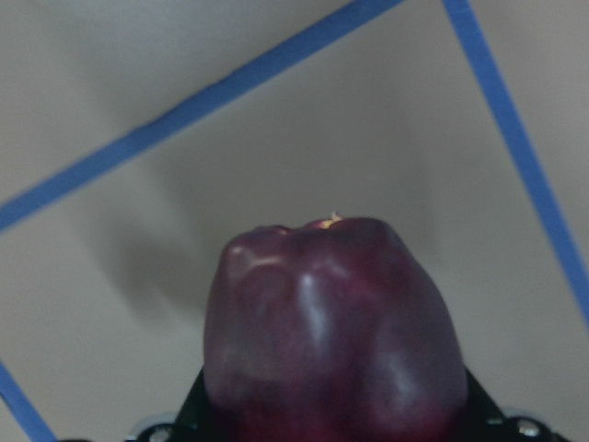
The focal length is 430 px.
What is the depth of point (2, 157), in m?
0.17
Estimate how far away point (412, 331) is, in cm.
11.9
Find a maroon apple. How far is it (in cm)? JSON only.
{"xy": [332, 345], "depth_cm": 11.5}
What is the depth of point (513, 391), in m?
0.21
